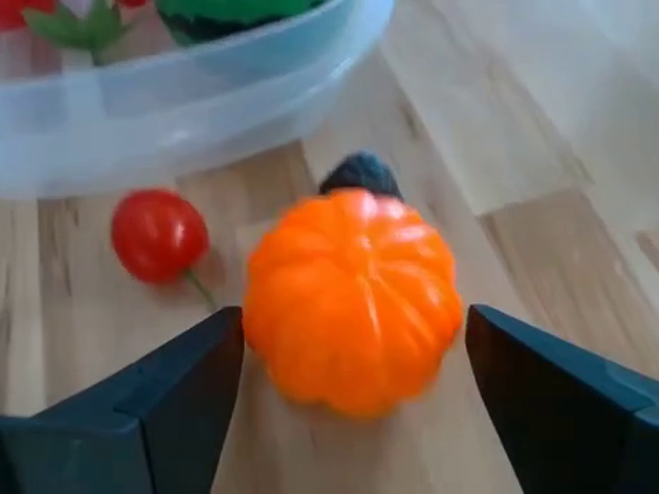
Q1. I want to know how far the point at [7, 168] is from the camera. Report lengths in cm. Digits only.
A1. 10.6

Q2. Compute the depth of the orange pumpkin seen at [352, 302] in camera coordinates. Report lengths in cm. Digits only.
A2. 9.0

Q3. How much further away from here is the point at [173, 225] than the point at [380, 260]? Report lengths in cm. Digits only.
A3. 2.1

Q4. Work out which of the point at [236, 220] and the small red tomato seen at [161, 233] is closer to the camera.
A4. small red tomato seen at [161, 233]

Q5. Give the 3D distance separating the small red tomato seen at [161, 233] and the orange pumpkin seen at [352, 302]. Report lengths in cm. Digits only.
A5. 5.8

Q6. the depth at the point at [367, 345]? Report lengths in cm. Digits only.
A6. 8.8

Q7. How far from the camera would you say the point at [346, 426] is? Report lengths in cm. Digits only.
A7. 11.3

